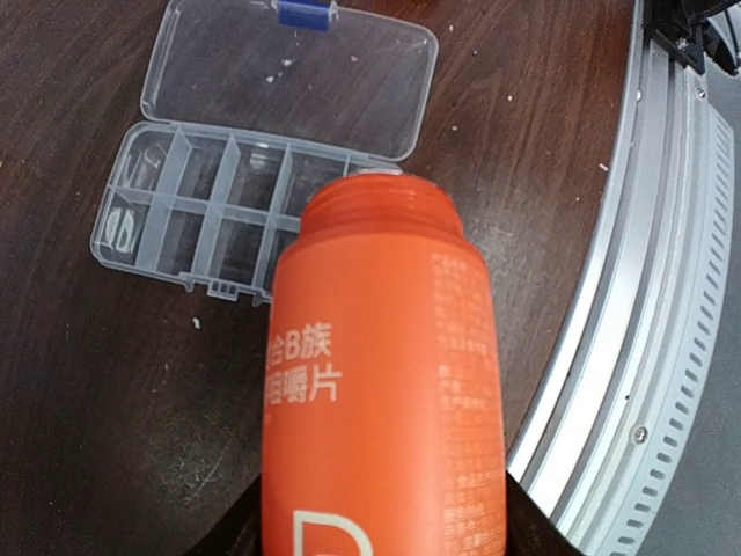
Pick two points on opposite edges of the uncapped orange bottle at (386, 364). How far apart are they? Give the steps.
Actual size ~ 4.5 cm
Edges: (266, 364), (498, 364)
Size in pixels = 498 - 266 = 232 px
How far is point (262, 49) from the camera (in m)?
0.17
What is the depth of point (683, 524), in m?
0.18
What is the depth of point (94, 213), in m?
0.15
